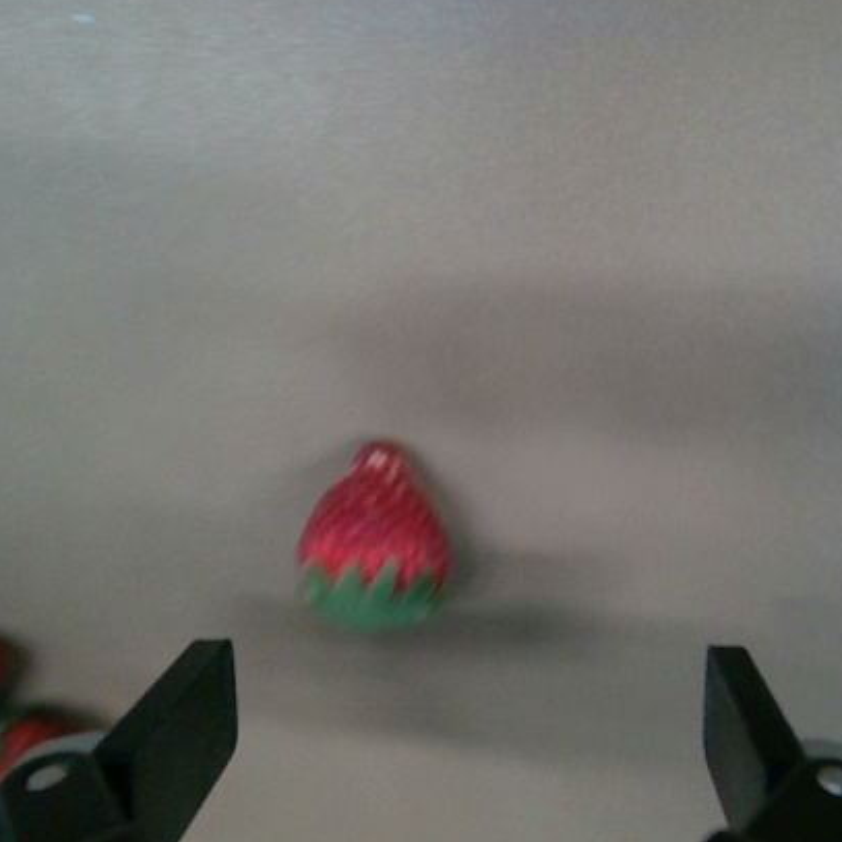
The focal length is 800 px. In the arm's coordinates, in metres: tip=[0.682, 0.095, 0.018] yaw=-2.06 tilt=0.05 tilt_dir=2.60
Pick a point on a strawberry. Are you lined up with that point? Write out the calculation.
Strawberry: pixel (371, 555)
Going straight down, the gripper lands at: (482, 625)
Gap right in the picture ≈ -0.019 m
Gap up in the picture ≈ 0.026 m
Picture right, in the arm's axes = (cos(yaw), sin(yaw)) = (cos(-2.06), sin(-2.06)) = (-0.470, -0.883)
Picture up, in the arm's axes = (-sin(yaw), cos(yaw)) = (0.883, -0.470)
Move = gap right × picture right + gap up × picture up = -0.019 × (-0.470, -0.883) + 0.026 × (0.883, -0.470) = (0.032, 0.005) m
Target = tip + move = (0.682, 0.095) + (0.032, 0.005) = (0.714, 0.100) m
Length of the move = √(0.032² + 0.005²) = 0.032 m
Lined up (within 0.02 m)? 0.032 ≥ 0.02, so no
